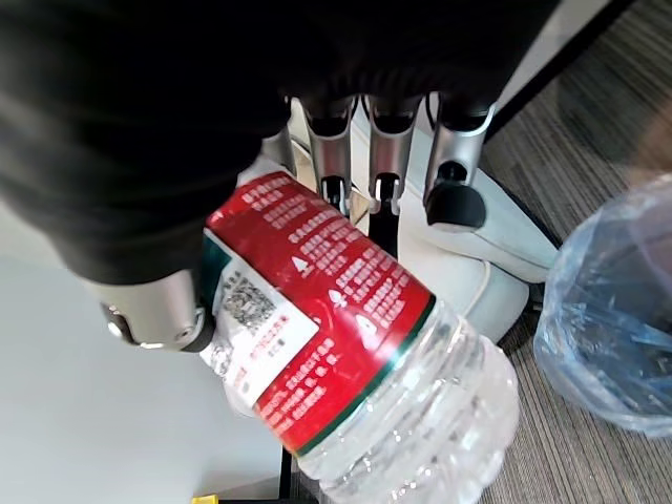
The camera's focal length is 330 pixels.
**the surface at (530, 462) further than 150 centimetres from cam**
No

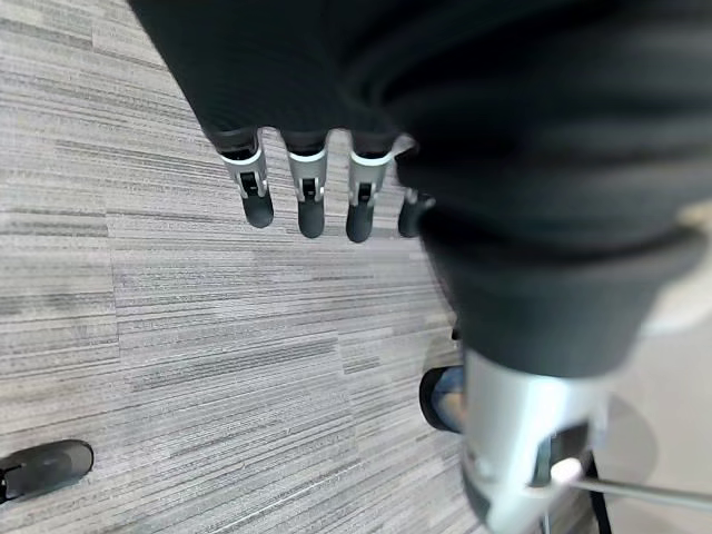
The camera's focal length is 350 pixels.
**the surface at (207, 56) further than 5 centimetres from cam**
Yes

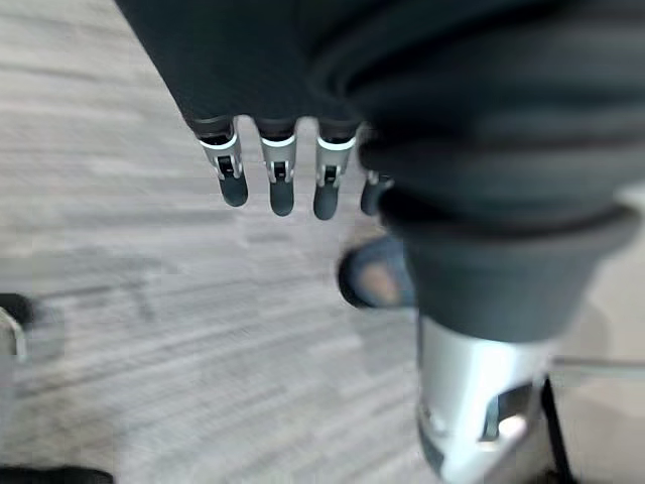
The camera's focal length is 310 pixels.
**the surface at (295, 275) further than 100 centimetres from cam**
No

